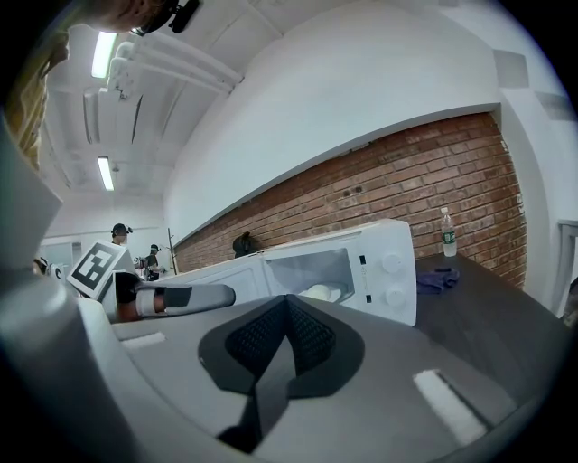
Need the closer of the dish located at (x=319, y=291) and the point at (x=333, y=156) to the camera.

the dish located at (x=319, y=291)

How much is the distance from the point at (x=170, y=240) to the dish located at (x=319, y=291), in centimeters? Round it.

321 centimetres

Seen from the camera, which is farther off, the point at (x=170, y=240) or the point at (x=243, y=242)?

the point at (x=170, y=240)

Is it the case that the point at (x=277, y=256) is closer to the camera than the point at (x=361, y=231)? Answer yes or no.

no

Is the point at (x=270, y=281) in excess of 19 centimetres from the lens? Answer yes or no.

yes

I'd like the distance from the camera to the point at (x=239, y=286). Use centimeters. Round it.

39 centimetres

